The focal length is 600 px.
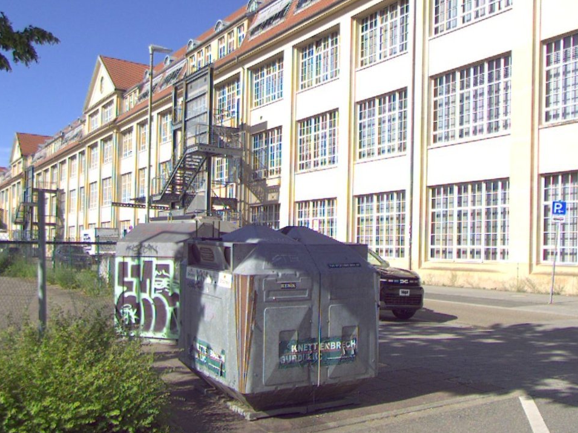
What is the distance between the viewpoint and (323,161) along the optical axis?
123ft

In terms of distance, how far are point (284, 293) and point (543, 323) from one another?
931 cm

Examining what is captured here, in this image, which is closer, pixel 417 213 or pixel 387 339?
pixel 387 339

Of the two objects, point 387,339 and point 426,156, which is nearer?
point 387,339

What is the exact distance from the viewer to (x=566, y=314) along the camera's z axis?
1449 cm

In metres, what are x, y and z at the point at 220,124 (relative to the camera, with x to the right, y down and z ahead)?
(-5.22, -6.67, 45.38)

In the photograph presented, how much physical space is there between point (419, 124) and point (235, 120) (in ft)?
63.0

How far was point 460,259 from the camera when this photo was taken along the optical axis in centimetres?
2767

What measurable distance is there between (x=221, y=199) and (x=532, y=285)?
26149 mm

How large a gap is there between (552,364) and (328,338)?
415 centimetres

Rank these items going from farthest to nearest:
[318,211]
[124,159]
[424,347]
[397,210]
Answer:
[124,159] > [318,211] > [397,210] > [424,347]

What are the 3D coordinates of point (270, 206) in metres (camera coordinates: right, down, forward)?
(-1.36, -0.67, 42.36)

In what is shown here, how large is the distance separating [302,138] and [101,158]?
4301 cm

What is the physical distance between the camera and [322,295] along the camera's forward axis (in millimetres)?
5340

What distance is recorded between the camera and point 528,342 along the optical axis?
9992 mm

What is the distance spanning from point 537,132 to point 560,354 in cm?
1809

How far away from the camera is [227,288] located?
500cm

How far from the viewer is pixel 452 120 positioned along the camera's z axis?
94.8 ft

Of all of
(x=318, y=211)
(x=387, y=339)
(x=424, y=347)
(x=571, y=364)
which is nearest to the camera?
(x=571, y=364)

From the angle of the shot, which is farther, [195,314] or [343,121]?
[343,121]

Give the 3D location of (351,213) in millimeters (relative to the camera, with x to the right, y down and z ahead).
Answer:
(3650, -133, 35143)

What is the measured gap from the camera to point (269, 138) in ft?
143

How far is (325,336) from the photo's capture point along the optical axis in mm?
5302
